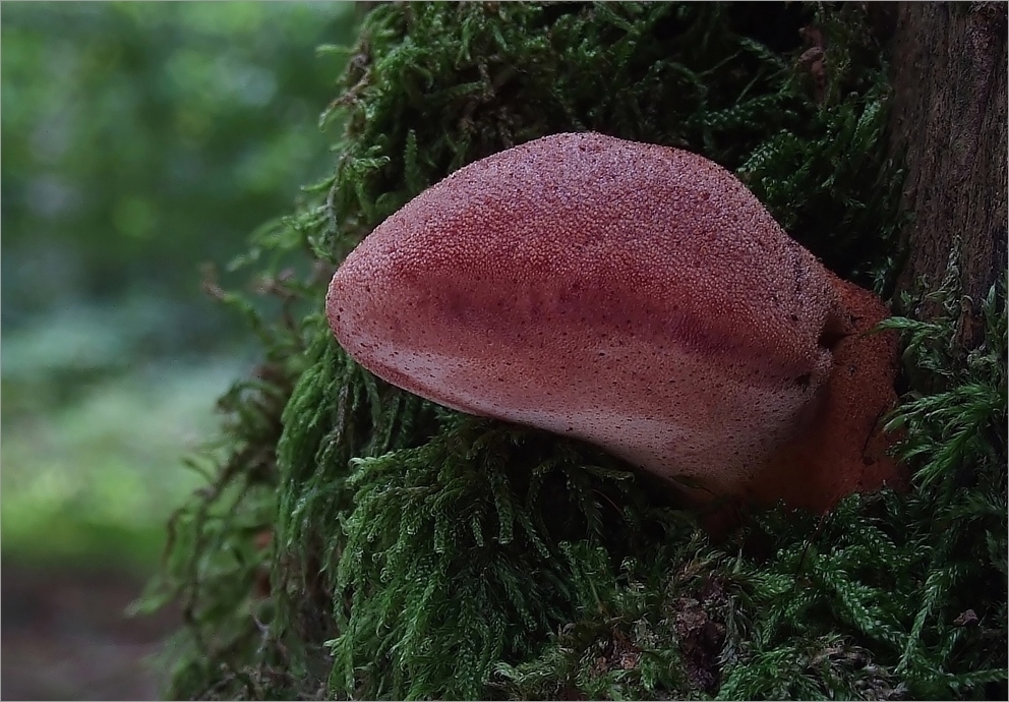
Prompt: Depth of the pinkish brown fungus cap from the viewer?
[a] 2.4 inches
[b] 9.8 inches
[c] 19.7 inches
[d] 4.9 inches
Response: [b] 9.8 inches

